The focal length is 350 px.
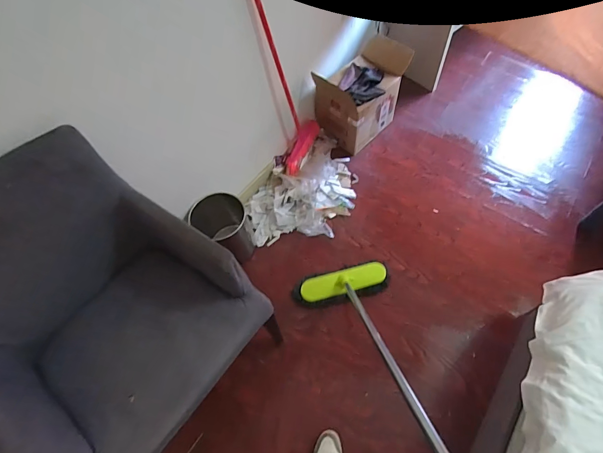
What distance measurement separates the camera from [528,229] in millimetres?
1523

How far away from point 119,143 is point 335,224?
91.1cm

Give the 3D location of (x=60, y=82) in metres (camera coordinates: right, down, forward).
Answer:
(-0.568, -0.343, 0.888)

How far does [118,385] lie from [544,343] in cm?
116.9

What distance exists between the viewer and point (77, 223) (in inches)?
37.47

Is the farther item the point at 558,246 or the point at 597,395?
the point at 558,246

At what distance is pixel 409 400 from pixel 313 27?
4.907ft

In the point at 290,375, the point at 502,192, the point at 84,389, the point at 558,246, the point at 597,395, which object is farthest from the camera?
the point at 502,192

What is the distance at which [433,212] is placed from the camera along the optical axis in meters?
1.61

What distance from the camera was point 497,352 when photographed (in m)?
1.31

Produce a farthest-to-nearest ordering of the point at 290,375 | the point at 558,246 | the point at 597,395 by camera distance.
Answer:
the point at 558,246
the point at 290,375
the point at 597,395

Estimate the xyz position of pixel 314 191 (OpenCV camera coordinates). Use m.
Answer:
(0.071, -0.166, 1.662)

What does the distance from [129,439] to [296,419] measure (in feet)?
1.89

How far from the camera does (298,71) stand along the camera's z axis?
5.298 ft

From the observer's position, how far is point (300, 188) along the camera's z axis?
1.65 meters

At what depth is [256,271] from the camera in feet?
5.01

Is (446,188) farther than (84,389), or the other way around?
(446,188)

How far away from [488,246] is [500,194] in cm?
31.9

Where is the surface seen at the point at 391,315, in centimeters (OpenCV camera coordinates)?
(36.8, 36.1, 139.0)

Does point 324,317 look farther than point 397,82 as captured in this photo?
No

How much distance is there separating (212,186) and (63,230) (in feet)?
2.29

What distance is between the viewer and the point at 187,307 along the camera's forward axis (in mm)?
1046

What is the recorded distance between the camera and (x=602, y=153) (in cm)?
166.8
